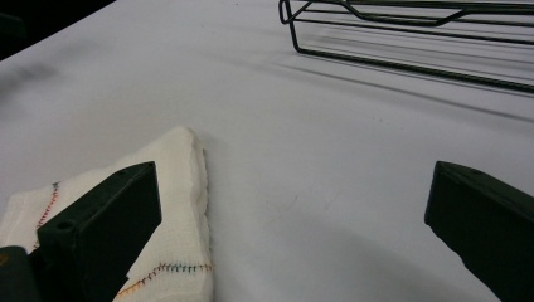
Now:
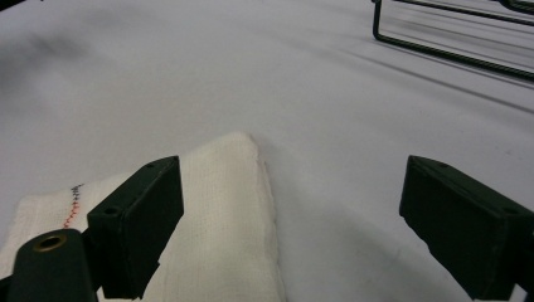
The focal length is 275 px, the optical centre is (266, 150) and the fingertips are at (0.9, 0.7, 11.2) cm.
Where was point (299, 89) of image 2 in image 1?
[236, 96]
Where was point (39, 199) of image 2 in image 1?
[26, 193]
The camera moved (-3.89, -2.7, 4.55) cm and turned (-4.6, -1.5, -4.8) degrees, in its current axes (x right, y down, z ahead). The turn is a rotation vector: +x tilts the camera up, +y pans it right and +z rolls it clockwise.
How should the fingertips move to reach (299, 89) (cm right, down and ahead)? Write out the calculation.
Match in image 1: (236, 96)
Lens distortion: small
Without the rotation = (236, 96) rotated by (4.6, 1.5, 4.8) degrees = (248, 71)
Parallax in x = 248 − 299 = -51 px
Pixels from centre = 248 − 266 = -18 px
Depth = (focal length × move right − pixels from centre × move ahead) / parallax = (275 × (-3.89) − (-18) × 4.55) / (-51) = (-1069.75 − (-81.9)) / (-51) = -987.85 / (-51) = 19.4 cm
Right of the camera = (x − centre x) × depth / focal length = (299 − 266) × 19.4 / 275 = 2.3 cm
Down from the camera = (y − centre y) × depth / focal length = (89 − 150) × 19.4 / 275 = -4.3 cm
Offset = (right, down, depth) − fingertips = (2.3, -4.3, 19.4) − (0.9, 0.7, 11.2) = (1.4, -5.0, 8.2) cm
Between the fingers? no
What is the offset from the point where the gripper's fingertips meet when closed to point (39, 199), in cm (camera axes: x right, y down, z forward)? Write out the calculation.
Match in image 1: (26, 193)
Lens distortion: small
Without the rotation = (26, 193) rotated by (4.6, 1.5, 4.8) degrees = (38, 151)
Parallax in y = 151 − 199 = -48 px
Pixels from centre = 151 − 150 = 1 px
Depth = (focal length × move down − pixels from centre × move ahead) / parallax = (275 × (-2.7) − 1 × 4.55) / (-48) = (-742.5 − 4.55) / (-48) = -747.05 / (-48) = 15.6 cm
Right of the camera = (x − centre x) × depth / focal length = (39 − 266) × 15.6 / 275 = -12.9 cm
Down from the camera = (y − centre y) × depth / focal length = (199 − 150) × 15.6 / 275 = 2.8 cm
Offset = (right, down, depth) − fingertips = (-12.9, 2.8, 15.6) − (0.9, 0.7, 11.2) = (-13.8, 2.1, 4.4) cm
Between the fingers? no
